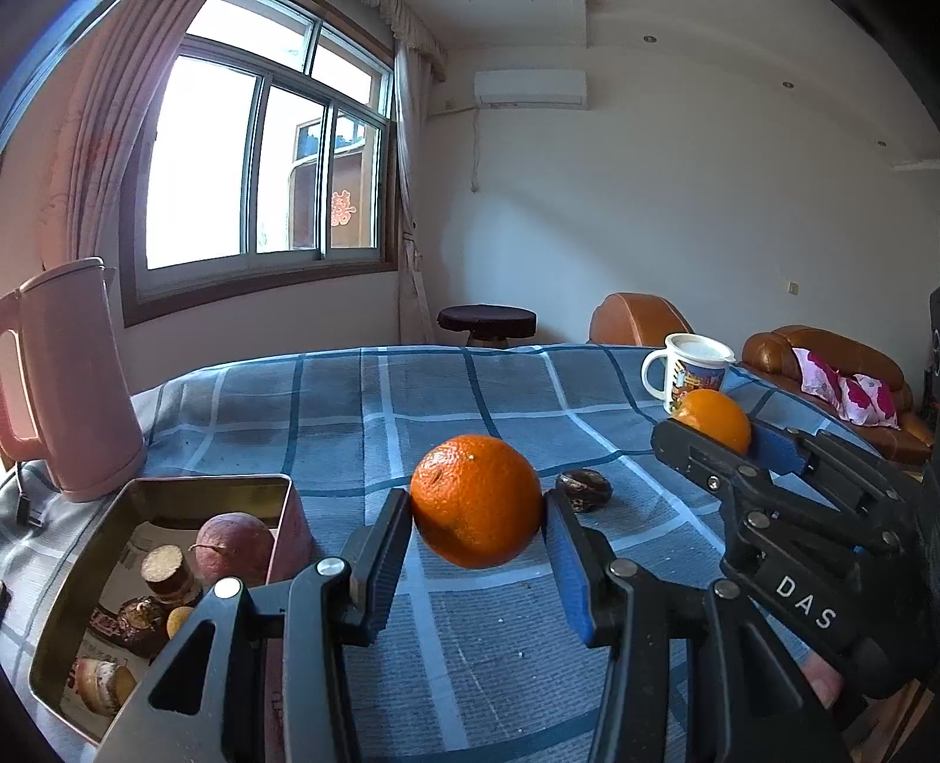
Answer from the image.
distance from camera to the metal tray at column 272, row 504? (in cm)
21.3cm

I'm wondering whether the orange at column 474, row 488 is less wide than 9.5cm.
yes

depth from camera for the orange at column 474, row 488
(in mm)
107mm

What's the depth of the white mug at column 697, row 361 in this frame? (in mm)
375mm

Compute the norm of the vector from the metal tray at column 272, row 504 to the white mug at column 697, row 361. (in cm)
45.4cm

